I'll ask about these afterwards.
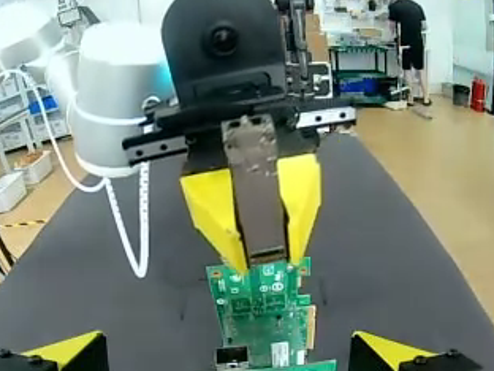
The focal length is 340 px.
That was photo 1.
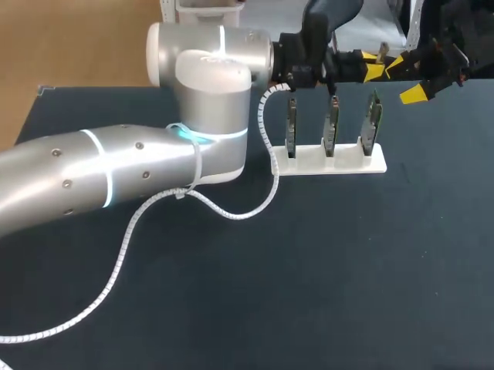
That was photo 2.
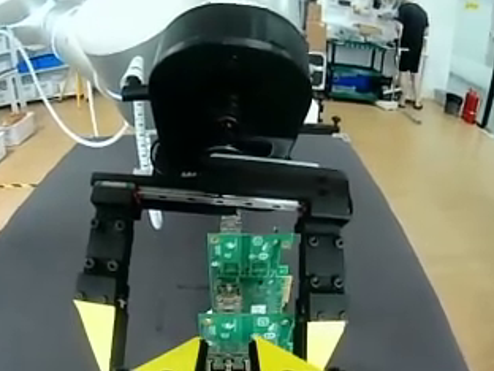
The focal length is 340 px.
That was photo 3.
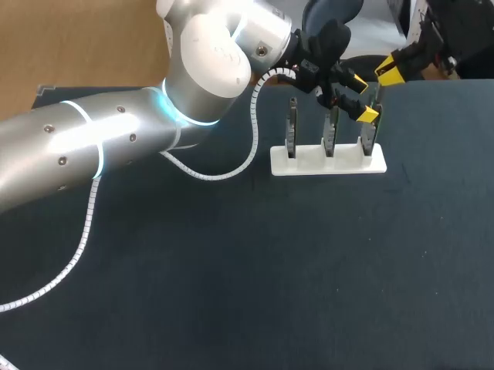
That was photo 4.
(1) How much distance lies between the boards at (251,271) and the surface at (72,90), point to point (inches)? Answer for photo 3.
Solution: Looks like 173.8 inches.
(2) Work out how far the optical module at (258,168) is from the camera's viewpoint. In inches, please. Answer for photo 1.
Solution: 3.8 inches from the camera.
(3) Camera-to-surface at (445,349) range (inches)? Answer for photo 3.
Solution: 11.6 inches, roughly.
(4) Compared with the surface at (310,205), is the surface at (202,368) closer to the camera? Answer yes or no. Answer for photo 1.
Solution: no
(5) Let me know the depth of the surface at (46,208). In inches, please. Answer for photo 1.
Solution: Its depth is about 95.8 inches.
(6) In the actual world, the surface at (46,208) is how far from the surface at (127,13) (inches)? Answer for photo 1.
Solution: roughly 103.6 inches
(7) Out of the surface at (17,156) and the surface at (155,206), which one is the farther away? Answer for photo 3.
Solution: The surface at (17,156), it's more distant.
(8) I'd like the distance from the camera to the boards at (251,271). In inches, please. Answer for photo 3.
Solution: Looks like 10.3 inches.
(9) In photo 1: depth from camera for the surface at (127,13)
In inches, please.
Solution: The surface at (127,13) sits about 142.1 inches away.
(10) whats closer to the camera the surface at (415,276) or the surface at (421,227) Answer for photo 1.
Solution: Pretty sure it's the surface at (415,276).
